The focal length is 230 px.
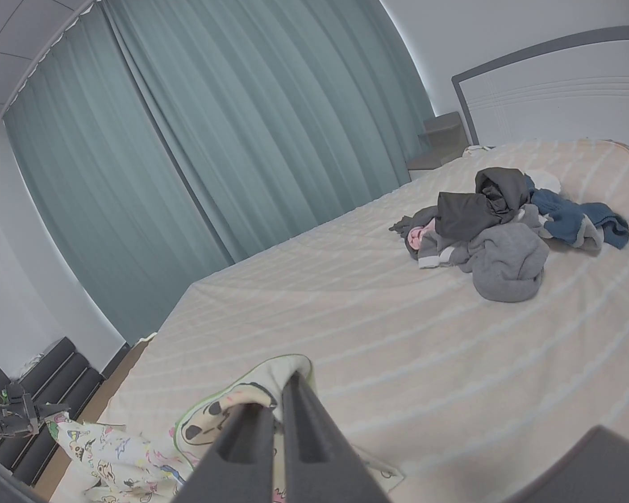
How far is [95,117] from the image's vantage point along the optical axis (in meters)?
1.073

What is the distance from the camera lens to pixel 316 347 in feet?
1.608

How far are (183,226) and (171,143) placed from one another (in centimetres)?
58.0

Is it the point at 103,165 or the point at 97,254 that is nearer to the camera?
the point at 103,165

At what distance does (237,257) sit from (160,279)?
0.740 metres

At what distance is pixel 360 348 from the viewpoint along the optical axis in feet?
1.441

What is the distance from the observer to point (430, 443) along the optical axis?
0.237 metres

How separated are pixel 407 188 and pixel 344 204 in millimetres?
479

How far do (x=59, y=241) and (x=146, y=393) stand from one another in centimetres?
206.8

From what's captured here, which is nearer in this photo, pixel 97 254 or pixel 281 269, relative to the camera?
pixel 281 269

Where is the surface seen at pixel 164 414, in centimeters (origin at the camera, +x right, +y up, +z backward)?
(-35.4, -41.2, -42.0)

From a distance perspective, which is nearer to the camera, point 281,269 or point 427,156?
point 281,269

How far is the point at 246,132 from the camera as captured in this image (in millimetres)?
1305

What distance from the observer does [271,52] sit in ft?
3.795

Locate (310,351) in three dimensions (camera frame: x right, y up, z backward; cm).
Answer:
(-0.5, -21.8, -48.2)

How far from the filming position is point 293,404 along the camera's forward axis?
0.067 m

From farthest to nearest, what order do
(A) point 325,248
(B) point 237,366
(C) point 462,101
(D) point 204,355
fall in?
(C) point 462,101, (A) point 325,248, (D) point 204,355, (B) point 237,366

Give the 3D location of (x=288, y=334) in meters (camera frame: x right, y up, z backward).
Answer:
(-0.062, -0.210, -0.565)

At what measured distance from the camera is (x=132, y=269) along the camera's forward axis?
5.077ft

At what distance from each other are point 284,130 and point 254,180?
14.53 inches

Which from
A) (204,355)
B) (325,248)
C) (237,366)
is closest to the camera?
(237,366)

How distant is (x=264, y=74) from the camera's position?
120.0 cm

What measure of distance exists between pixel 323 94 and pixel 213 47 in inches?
31.03
